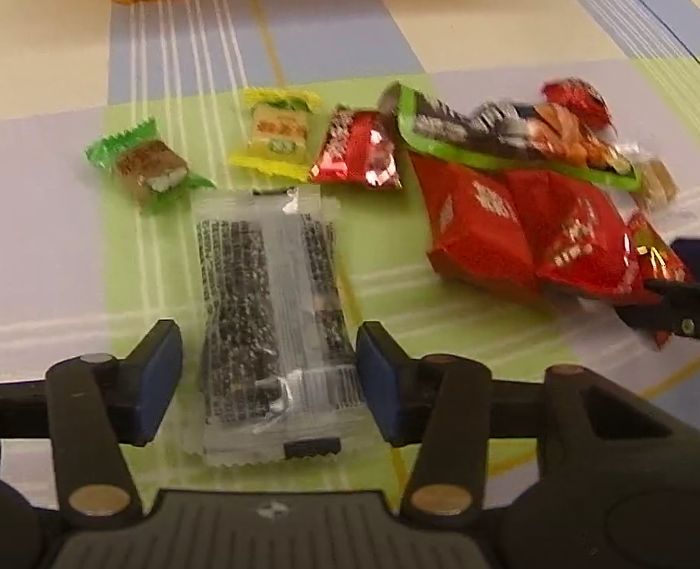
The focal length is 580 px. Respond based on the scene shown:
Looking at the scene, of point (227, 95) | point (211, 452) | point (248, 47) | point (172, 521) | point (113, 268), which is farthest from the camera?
point (248, 47)

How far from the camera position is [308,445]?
14.2cm

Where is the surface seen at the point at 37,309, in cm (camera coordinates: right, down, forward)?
(-10.0, 1.1, 17.0)

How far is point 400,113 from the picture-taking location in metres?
0.194

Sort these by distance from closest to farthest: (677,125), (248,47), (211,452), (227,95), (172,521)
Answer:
1. (172,521)
2. (211,452)
3. (227,95)
4. (248,47)
5. (677,125)

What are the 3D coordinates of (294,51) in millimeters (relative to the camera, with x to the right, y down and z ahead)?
(-25, -110, 260)

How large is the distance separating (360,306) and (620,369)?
0.325ft

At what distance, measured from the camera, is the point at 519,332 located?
198mm

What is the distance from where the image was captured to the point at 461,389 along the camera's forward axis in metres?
0.096

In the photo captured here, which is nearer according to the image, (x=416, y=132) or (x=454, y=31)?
(x=416, y=132)

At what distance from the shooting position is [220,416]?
0.462 feet

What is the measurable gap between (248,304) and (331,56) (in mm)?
157

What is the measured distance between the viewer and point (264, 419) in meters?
0.141

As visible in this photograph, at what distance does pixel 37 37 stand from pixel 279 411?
0.225 meters

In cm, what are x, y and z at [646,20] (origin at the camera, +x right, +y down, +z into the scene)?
(21.9, -17.5, 34.7)

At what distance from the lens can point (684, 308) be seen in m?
0.171

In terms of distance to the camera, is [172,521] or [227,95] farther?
[227,95]

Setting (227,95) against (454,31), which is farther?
(454,31)

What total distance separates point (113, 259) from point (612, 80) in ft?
0.908

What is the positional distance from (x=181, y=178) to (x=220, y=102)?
5.8 centimetres

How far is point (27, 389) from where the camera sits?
3.53 inches

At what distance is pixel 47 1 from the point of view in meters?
0.255

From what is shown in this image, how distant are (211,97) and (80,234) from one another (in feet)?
0.284
